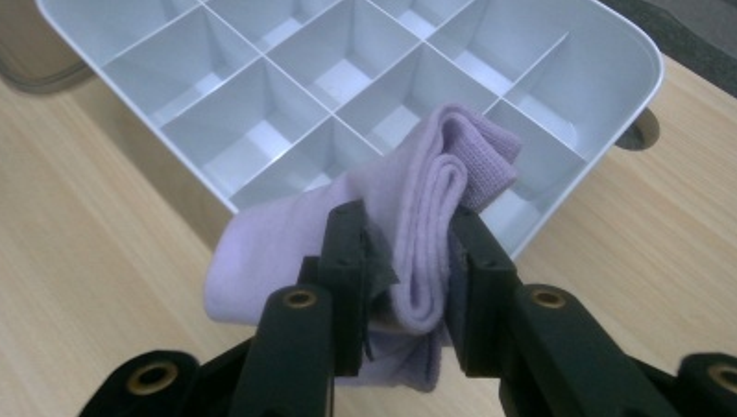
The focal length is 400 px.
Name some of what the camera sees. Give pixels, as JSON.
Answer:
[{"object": "folded lilac cloth", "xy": [414, 214]}]

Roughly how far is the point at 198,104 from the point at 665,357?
31.3 centimetres

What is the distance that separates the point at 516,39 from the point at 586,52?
5.2 centimetres

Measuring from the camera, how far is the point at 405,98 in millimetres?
294

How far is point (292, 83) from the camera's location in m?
0.24

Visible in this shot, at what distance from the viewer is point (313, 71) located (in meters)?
0.29

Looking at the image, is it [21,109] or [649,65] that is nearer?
[649,65]

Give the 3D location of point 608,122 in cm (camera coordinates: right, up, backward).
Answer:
(15.9, 5.7, -26.6)

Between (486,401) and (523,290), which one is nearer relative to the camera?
(523,290)

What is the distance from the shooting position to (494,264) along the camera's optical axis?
0.238ft

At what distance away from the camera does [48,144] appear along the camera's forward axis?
27.7cm

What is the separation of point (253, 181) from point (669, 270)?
26.5 cm

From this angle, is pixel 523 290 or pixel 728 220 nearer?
pixel 523 290

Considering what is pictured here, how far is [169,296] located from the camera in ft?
0.79

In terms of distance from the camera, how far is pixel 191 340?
0.765 feet

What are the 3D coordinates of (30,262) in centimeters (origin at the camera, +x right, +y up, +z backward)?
(-21.2, -3.4, -24.6)

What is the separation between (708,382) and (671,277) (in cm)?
25.4

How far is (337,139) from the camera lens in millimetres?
246
